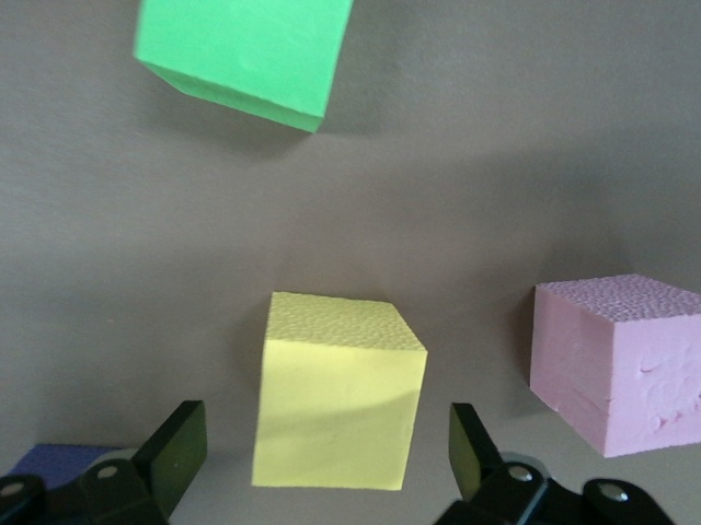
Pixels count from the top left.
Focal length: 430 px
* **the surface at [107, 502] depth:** 9 centimeters
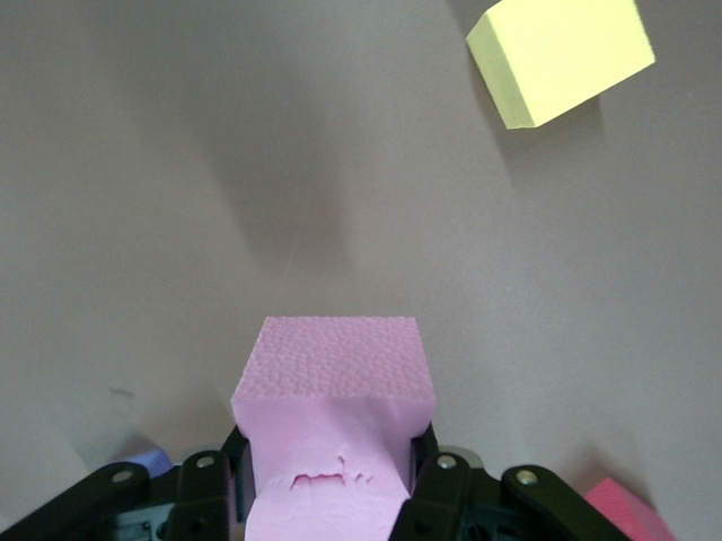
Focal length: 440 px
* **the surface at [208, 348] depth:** 34 centimeters
